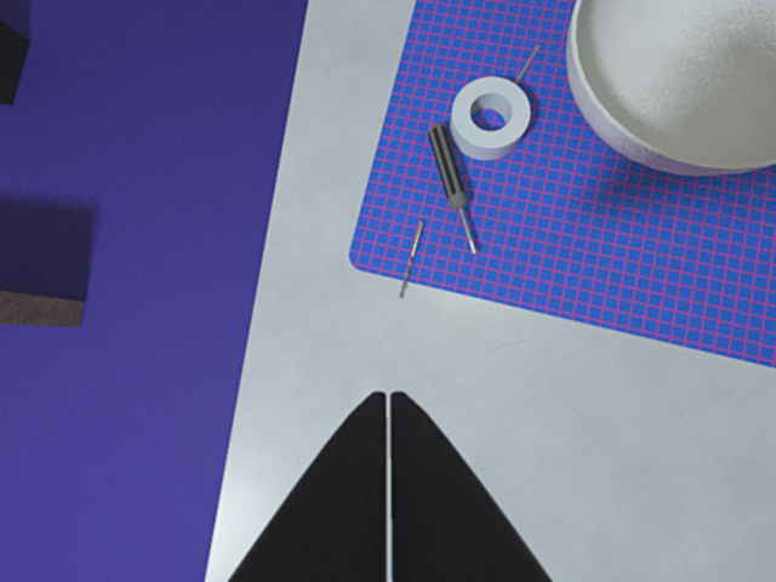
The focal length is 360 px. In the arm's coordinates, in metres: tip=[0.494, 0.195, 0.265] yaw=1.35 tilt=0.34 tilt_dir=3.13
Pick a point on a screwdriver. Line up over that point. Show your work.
Screwdriver: pixel (449, 173)
Going straight down, the gripper lands at: (406, 367)
Offset right in the picture ≈ 0.035 m
Offset up in the picture ≈ 0.146 m
Picture right, in the arm's axes = (cos(yaw), sin(yaw)) = (cos(1.35), sin(1.35)) = (0.219, 0.976)
Picture up, in the arm's axes = (-sin(yaw), cos(yaw)) = (-0.976, 0.219)
Move = offset right · picture right + offset up · picture up = 0.035 · (0.219, 0.976) + 0.146 · (-0.976, 0.219) = (-0.135, 0.066) m
Target = tip + move = (0.494, 0.195) + (-0.135, 0.066) = (0.359, 0.261) m
Length of the move = √((-0.135)² + 0.066²) = 0.150 m
Lined up before moving (within 0.02 m)? 0.150 ≥ 0.02, so no
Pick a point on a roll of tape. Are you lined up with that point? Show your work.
Roll of tape: pixel (497, 101)
Going straight down, the gripper lands at: (406, 367)
Offset right in the picture ≈ 0.074 m
Offset up in the picture ≈ 0.207 m
Picture right, in the arm's axes = (cos(yaw), sin(yaw)) = (cos(1.35), sin(1.35)) = (0.219, 0.976)
Picture up, in the arm's axes = (-sin(yaw), cos(yaw)) = (-0.976, 0.219)
Move = offset right · picture right + offset up · picture up = 0.074 · (0.219, 0.976) + 0.207 · (-0.976, 0.219) = (-0.186, 0.118) m
Target = tip + move = (0.494, 0.195) + (-0.186, 0.118) = (0.308, 0.313) m
Length of the move = √((-0.186)² + 0.118²) = 0.220 m
Lined up (within 0.02 m)? 0.220 ≥ 0.02, so no
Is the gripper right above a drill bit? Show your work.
Drill bit: pixel (411, 256)
Going straight down, the gripper lands at: (406, 367)
Offset right in the picture ≈ 0.005 m
Offset up in the picture ≈ 0.085 m
Picture right, in the arm's axes = (cos(yaw), sin(yaw)) = (cos(1.35), sin(1.35)) = (0.219, 0.976)
Picture up, in the arm's axes = (-sin(yaw), cos(yaw)) = (-0.976, 0.219)
Move = offset right · picture right + offset up · picture up = 0.005 · (0.219, 0.976) + 0.085 · (-0.976, 0.219) = (-0.082, 0.023) m
Target = tip + move = (0.494, 0.195) + (-0.082, 0.023) = (0.412, 0.218) m
Length of the move = √((-0.082)² + 0.023²) = 0.085 m
Lined up (within 0.02 m)? 0.085 ≥ 0.02, so no
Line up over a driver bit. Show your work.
Driver bit: pixel (526, 64)
Going straight down, the gripper lands at: (406, 367)
Offset right in the picture ≈ 0.102 m
Offset up in the picture ≈ 0.244 m
Picture right, in the arm's axes = (cos(yaw), sin(yaw)) = (cos(1.35), sin(1.35)) = (0.219, 0.976)
Picture up, in the arm's axes = (-sin(yaw), cos(yaw)) = (-0.976, 0.219)
Move = offset right · picture right + offset up · picture up = 0.102 · (0.219, 0.976) + 0.244 · (-0.976, 0.219) = (-0.216, 0.153) m
Target = tip + move = (0.494, 0.195) + (-0.216, 0.153) = (0.278, 0.348) m
Length of the move = √((-0.216)² + 0.153²) = 0.265 m
Lined up before moving (within 0.02 m)? 0.265 ≥ 0.02, so no
